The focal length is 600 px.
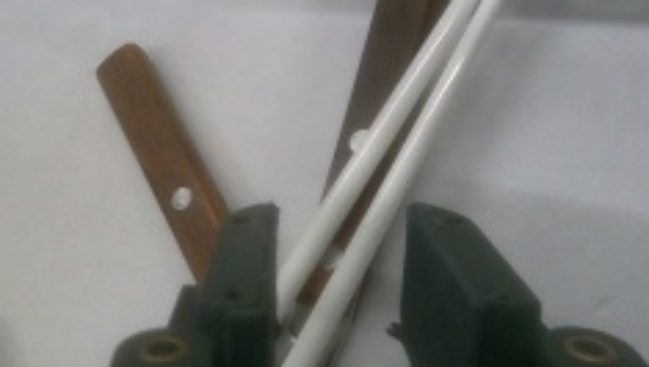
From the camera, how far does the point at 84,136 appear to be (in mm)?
182

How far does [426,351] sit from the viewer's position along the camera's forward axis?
87 millimetres

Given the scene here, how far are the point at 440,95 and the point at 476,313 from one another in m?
0.075

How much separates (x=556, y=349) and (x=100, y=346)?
0.392ft

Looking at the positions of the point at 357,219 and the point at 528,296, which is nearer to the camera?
the point at 528,296

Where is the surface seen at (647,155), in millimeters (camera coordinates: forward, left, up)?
(122, -63, 5)

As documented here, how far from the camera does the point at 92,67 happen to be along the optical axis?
0.632 ft

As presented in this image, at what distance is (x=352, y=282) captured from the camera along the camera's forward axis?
0.124 metres

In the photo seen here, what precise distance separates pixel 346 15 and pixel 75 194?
94 millimetres

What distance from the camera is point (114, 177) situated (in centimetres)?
17.1

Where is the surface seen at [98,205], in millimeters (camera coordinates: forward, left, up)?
(169, 65, -6)

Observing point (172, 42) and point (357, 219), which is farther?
point (172, 42)

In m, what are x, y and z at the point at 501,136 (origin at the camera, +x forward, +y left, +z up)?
(0.135, -0.038, 0.010)

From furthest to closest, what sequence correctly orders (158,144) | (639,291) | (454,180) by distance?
(158,144) → (454,180) → (639,291)

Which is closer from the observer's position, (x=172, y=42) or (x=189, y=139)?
(x=189, y=139)

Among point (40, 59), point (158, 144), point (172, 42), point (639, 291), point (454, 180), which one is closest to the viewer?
point (639, 291)

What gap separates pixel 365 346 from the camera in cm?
12.7

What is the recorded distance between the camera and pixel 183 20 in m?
0.185

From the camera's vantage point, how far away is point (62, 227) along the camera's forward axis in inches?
6.74

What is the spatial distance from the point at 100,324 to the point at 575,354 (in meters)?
0.123

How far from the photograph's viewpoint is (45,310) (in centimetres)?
16.2

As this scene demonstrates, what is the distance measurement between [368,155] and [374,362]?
44 millimetres

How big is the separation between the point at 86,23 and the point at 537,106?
0.149 m
